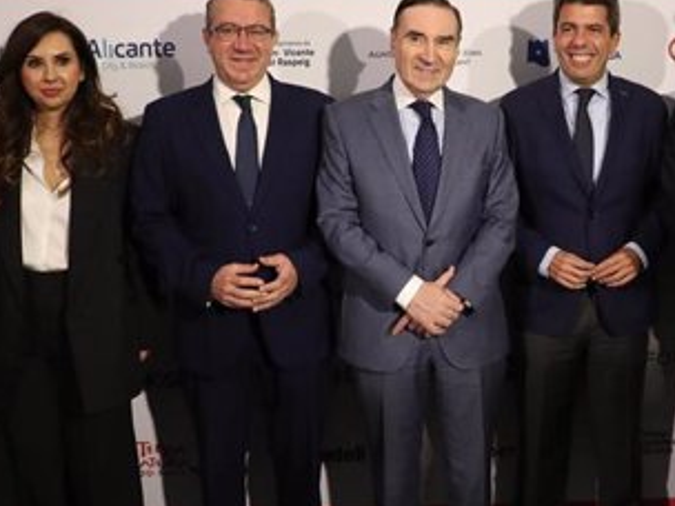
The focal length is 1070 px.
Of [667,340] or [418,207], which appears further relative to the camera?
[667,340]

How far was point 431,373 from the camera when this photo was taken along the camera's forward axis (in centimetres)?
308

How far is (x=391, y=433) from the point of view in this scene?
10.1 feet

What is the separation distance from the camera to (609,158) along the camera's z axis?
3.03 metres

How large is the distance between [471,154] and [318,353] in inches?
28.8

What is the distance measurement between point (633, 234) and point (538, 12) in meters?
0.88

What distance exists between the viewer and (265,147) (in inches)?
122

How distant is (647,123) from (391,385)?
1071mm

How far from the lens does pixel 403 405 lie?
3.05 m

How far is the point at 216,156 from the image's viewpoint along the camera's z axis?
3.08 metres

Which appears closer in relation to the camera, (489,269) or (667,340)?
(489,269)

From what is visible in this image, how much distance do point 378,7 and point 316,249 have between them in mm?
927

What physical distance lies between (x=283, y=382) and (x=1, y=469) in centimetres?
86

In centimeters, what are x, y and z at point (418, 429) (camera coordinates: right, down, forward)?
(23, 51, 308)

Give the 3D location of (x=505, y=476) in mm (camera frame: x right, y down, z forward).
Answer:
(577, 771, 3662)

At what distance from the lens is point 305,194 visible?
3.11 metres

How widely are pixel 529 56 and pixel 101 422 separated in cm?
176

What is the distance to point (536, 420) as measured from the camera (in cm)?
319

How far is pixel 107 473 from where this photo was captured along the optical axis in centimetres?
328

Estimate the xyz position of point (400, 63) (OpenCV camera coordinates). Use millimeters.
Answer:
(176, -524, 2960)
